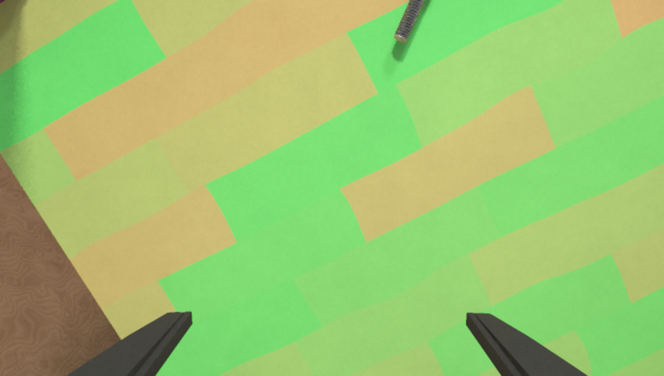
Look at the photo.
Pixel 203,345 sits 9 in from the camera.
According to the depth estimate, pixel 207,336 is 9 in from the camera.
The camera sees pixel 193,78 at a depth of 8 in.
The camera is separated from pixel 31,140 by 8 in.
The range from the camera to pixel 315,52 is 8 in.
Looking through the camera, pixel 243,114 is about 8 in away.
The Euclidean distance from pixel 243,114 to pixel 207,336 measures 6 in.
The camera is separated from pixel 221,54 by 8 in.
